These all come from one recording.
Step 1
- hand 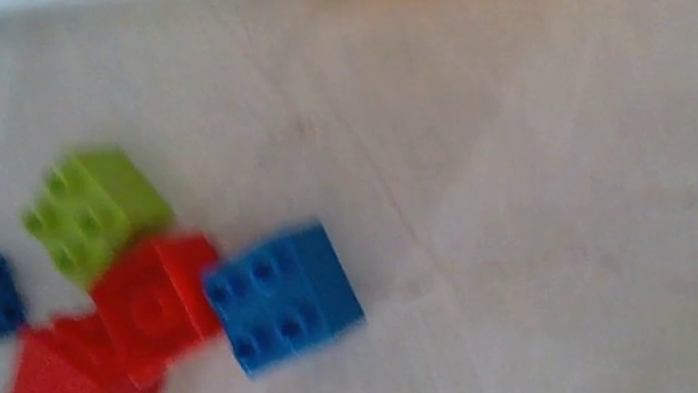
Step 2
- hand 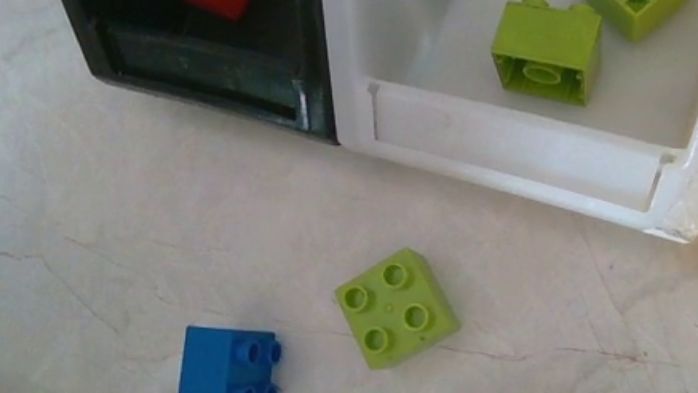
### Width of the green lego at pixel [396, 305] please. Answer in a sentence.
A gripper closing on the green lego at pixel [396, 305] needs an opening of about 0.034 m.

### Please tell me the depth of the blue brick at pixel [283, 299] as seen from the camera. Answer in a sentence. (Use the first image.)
Seen from the camera, the blue brick at pixel [283, 299] lies at a depth of 0.161 m.

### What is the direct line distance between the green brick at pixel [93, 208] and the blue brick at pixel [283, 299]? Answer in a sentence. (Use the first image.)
Taking depth into account, the green brick at pixel [93, 208] and the blue brick at pixel [283, 299] are 0.067 m apart.

